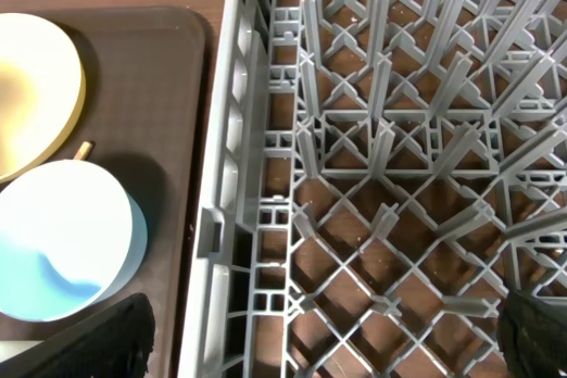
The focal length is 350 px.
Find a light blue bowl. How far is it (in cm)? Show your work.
Location: (61, 234)
Edges: (23, 174), (88, 305)
Apparent size = sqrt((88 - 23)**2 + (305 - 174)**2) = 146 px
Physical size ~ 11.2 cm
Distance = focal length * physical size / apparent size = 350 * 11.2 / 146 = 26.8 cm
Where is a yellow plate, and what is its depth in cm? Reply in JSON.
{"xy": [30, 75], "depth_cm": 34.9}
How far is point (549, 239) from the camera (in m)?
0.275
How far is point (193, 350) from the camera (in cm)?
18.2
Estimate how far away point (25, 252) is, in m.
0.282
